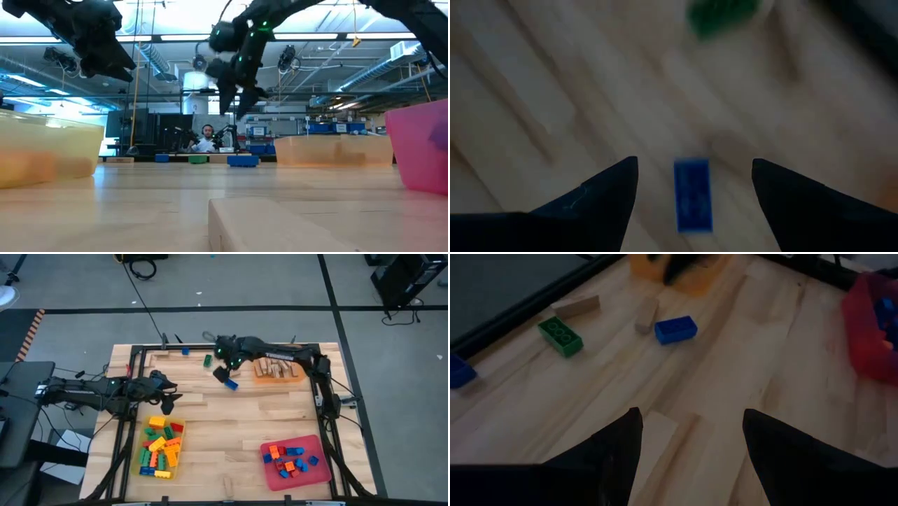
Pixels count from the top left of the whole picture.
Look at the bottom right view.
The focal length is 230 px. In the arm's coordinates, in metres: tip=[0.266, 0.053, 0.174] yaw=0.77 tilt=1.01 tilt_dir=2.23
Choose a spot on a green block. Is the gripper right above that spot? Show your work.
Green block: at (560, 336)
Going straight down, the gripper lands at: (659, 496)
Gap right in the image ≈ -0.154 m
Gap up in the image ≈ 0.201 m
Image right, in the arm's axes = (cos(yaw), sin(yaw)) = (cos(0.77), sin(0.77)) = (0.718, 0.696)
Image up, in the arm's axes = (-sin(yaw), cos(yaw)) = (-0.696, 0.718)
Move = gap right × image right + gap up × image up = -0.154 × (0.718, 0.696) + 0.201 × (-0.696, 0.718) = (-0.250, 0.037) m
New position = tip + move = (0.266, 0.053) + (-0.250, 0.037) = (0.016, 0.090) m
Distance to move = √((-0.250)² + 0.037²) = 0.253 m
Lined up (within 0.02 m)? 0.253 ≥ 0.02, so no
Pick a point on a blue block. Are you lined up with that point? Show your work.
Blue block: at (675, 328)
Going straight down, the gripper lands at: (659, 496)
Gap right in the image ≈ 0.013 m
Gap up in the image ≈ 0.236 m
Image right, in the arm's axes = (cos(yaw), sin(yaw)) = (cos(0.77), sin(0.77)) = (0.718, 0.696)
Image up, in the arm's axes = (-sin(yaw), cos(yaw)) = (-0.696, 0.718)
Move = gap right × image right + gap up × image up = 0.013 × (0.718, 0.696) + 0.236 × (-0.696, 0.718) = (-0.155, 0.178) m
New position = tip + move = (0.266, 0.053) + (-0.155, 0.178) = (0.111, 0.231) m
Distance to move = √((-0.155)² + 0.178²) = 0.236 m
Lined up (within 0.02 m)? 0.236 ≥ 0.02, so no
